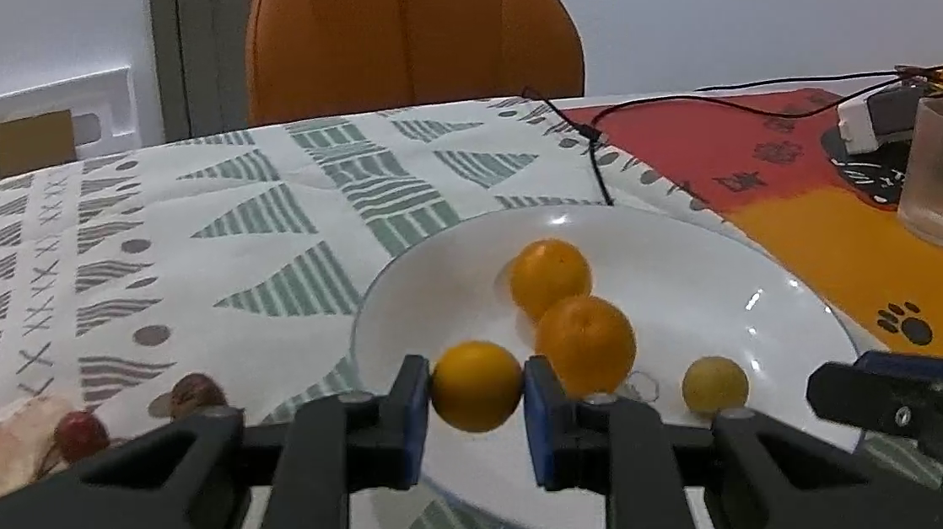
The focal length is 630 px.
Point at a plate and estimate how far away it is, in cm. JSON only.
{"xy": [782, 284], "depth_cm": 27.7}
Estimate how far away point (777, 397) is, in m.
0.241
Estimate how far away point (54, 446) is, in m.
0.201
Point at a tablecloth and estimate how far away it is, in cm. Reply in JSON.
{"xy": [65, 250], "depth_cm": 33.2}
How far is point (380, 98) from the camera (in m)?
0.800
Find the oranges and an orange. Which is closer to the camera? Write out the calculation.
Oranges: at (585, 344), depth ≈ 23.8 cm
Orange: at (476, 387), depth ≈ 13.3 cm
Depths: 13.3 < 23.8
Closer: orange
